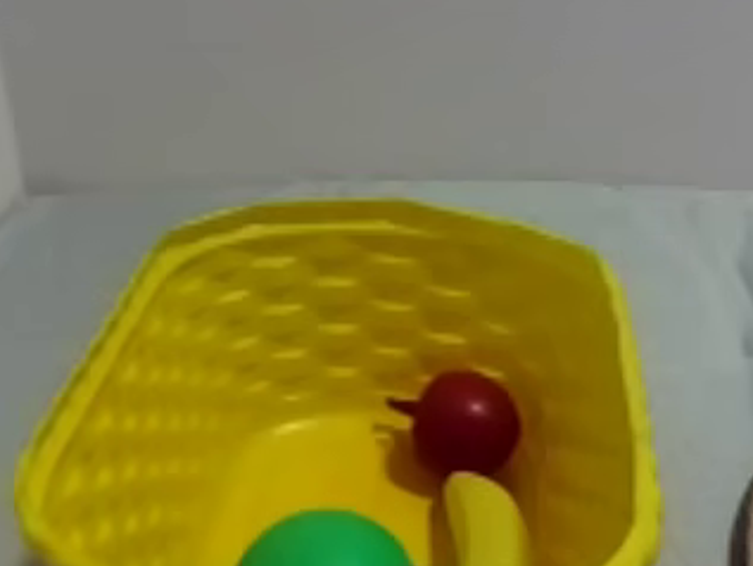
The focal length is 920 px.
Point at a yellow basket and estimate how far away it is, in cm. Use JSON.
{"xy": [298, 307], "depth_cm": 41.9}
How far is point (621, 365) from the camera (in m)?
0.304
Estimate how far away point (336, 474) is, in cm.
41.4
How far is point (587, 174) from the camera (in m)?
0.651
